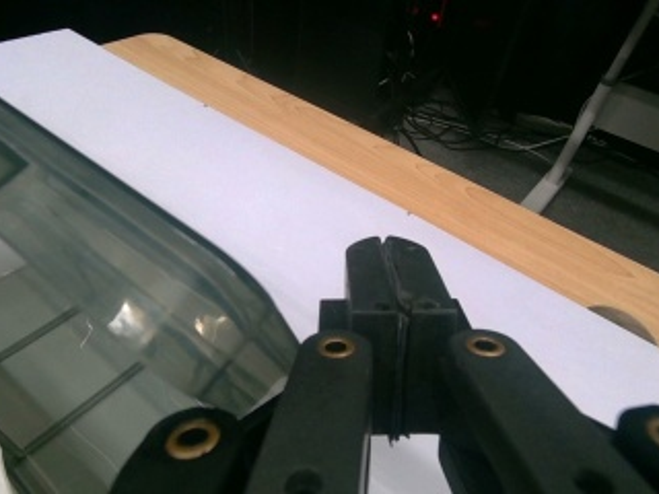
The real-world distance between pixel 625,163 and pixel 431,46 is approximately 88.2 centimeters.
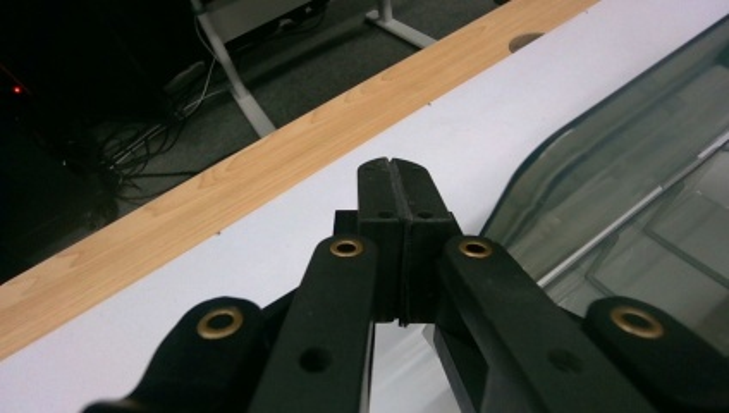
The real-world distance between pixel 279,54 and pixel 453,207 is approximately 176.0 centimeters.
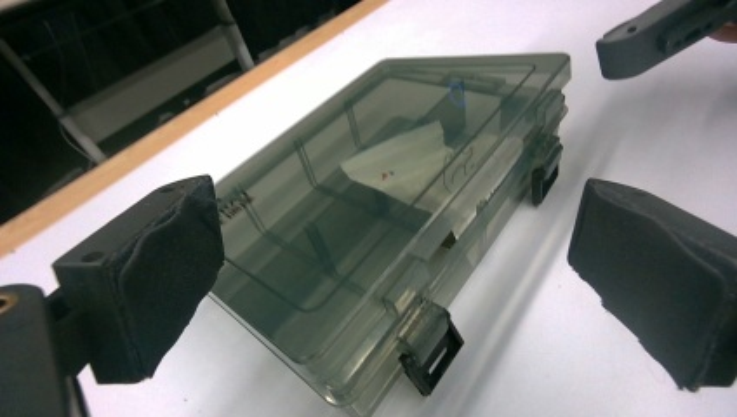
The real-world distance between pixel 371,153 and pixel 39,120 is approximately 165.7 centimeters.
